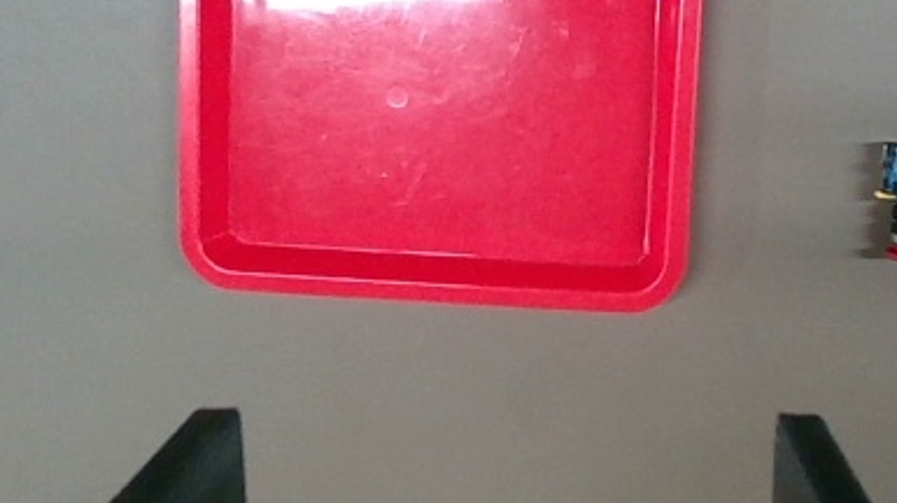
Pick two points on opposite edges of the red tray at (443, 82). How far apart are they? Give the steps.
Physical span ~ 33.2 cm
Edges: (180, 88), (692, 107)
Span in the image = sqrt((692 - 180)**2 + (107 - 88)**2) = 512 px
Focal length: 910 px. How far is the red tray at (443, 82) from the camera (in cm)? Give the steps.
Distance = focal length * physical span / span in the image = 910 * 33.2 / 512 = 59.0 cm
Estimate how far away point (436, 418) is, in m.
0.63
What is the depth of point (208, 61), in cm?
59.1
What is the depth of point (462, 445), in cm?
63.3
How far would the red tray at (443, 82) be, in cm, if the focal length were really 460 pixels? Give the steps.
Distance = focal length * physical span / span in the image = 460 * 33.2 / 512 = 29.8 cm
